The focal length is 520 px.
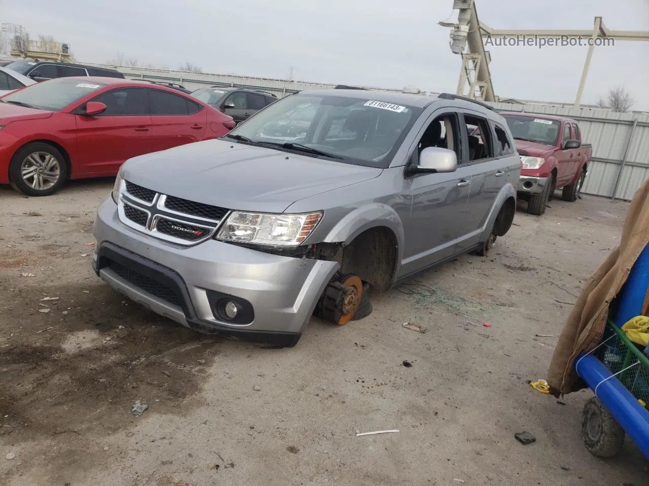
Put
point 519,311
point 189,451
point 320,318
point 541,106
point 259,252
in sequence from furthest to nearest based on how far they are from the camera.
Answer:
1. point 541,106
2. point 519,311
3. point 320,318
4. point 259,252
5. point 189,451

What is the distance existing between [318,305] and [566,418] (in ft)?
5.93

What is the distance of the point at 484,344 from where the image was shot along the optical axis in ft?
13.8

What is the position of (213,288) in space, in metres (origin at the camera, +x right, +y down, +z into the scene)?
(-0.66, 0.27, 3.08)

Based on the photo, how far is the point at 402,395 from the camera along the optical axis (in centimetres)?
330

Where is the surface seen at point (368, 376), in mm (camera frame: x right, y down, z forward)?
(296, 893, 3477)

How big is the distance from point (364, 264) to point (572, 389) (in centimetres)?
179

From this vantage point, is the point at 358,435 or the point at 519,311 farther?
the point at 519,311

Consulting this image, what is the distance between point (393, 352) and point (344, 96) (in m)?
2.39

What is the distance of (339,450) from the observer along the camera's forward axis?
8.91ft

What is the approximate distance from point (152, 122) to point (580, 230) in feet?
25.0

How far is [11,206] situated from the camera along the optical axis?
6332 mm

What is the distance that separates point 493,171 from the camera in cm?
557

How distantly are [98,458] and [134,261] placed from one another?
125 cm

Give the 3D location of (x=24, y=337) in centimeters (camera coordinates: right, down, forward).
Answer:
(-197, 63, 342)

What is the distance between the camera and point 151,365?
129 inches

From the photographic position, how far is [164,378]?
3152 mm

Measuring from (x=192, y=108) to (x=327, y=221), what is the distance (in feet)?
20.0

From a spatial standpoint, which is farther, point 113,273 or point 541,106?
point 541,106

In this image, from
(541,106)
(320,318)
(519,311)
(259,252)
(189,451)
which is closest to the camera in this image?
(189,451)

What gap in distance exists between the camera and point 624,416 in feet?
8.30

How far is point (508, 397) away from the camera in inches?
137

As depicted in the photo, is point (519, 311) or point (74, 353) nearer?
point (74, 353)
